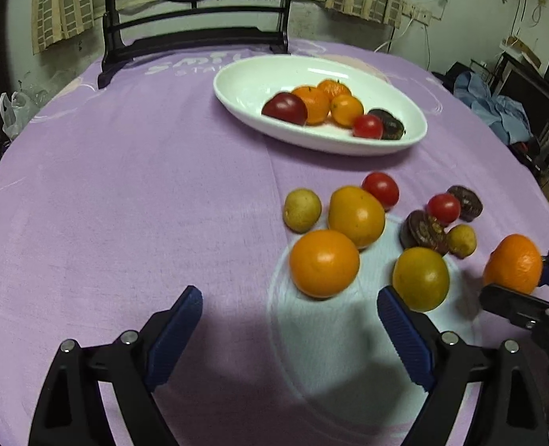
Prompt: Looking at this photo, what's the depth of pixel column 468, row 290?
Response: Pixel column 468, row 290 lies at roughly 5.6 in from the camera.

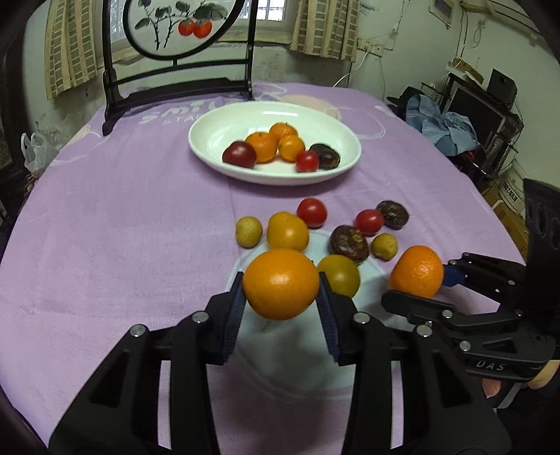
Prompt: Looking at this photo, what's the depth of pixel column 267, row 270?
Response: Pixel column 267, row 270 lies at roughly 3.8 in from the camera.

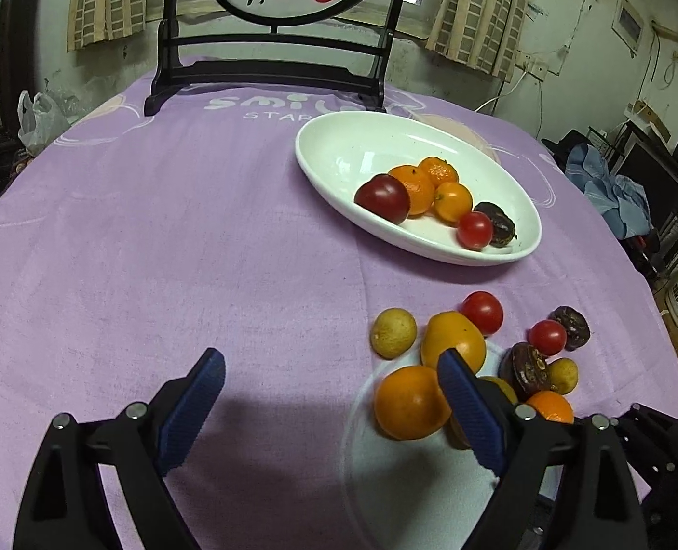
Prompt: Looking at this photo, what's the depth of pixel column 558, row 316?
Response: Pixel column 558, row 316 lies at roughly 7.8 in from the camera.

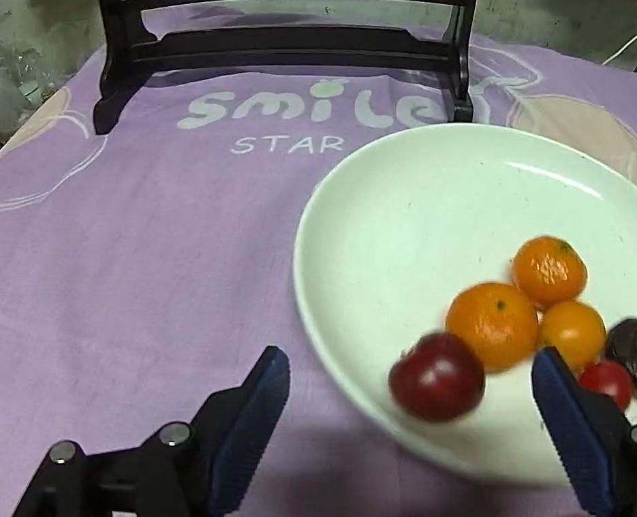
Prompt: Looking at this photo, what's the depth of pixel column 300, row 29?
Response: Pixel column 300, row 29 lies at roughly 13.8 in from the camera.

